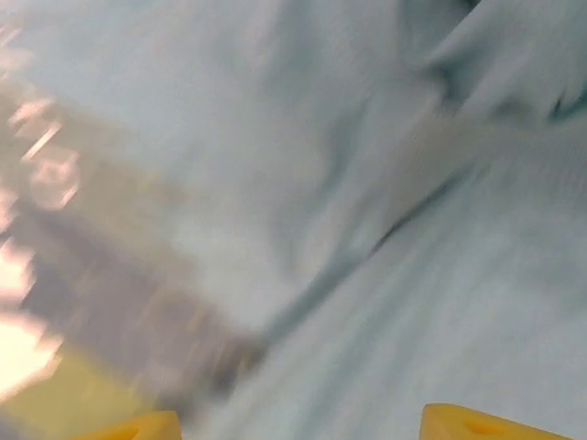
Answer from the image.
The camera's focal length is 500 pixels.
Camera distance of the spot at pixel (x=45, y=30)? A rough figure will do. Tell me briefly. The depth is 19 cm.
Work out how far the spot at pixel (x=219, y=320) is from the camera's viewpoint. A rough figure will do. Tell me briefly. Roughly 17 cm.
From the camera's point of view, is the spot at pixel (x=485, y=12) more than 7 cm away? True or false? True.
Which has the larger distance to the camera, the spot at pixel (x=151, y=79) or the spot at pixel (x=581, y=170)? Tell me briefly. It would be the spot at pixel (x=151, y=79).
